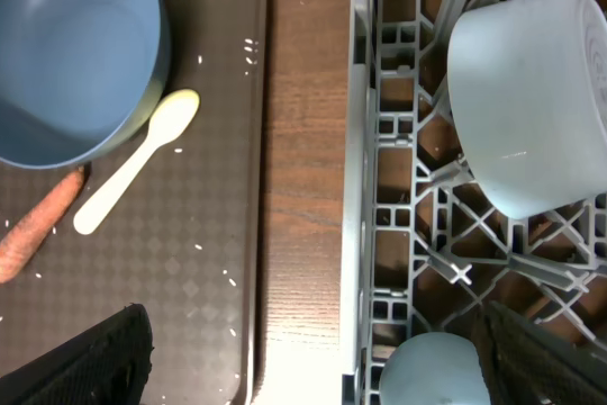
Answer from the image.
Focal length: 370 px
Q: How much should the hand move in the plane perpendicular to the gripper's axis to point right at the white bowl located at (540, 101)?
A: 4 inches right, then 2 inches up
Q: How far past the fingertips, in the pointing direction, is the white bowl?
A: 3 inches
